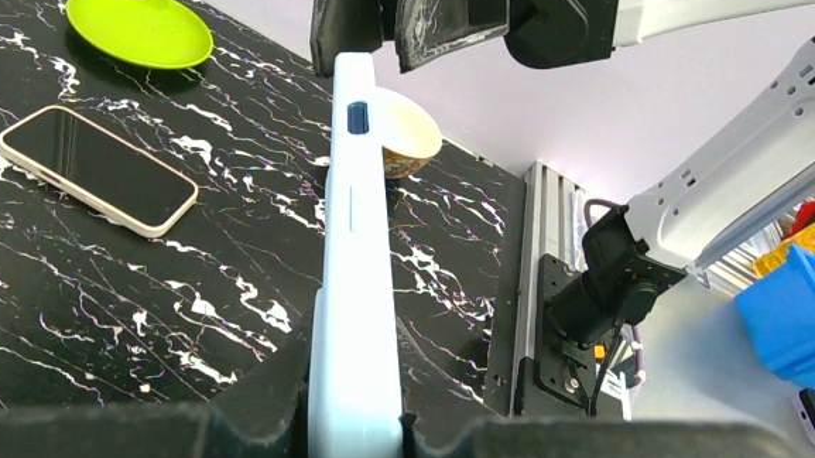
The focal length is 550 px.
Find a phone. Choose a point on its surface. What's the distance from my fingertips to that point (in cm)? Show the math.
Where the fingertips would meet: pixel (357, 327), depth ≈ 14.9 cm
Phone: pixel (57, 144), depth ≈ 45.8 cm
Ahead = object depth − fingertip depth = 45.8 − 14.9 = 30.9 cm
Right of the fingertips ≈ -25.6 cm
Down from the fingertips ≈ -11.2 cm
Total distance = √(ahead² + right² + down²) = √(30.9² + (-25.6)² + (-11.2)²) = 41.7 cm
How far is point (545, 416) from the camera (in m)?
0.51
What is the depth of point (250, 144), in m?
0.58
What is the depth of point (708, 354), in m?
0.71
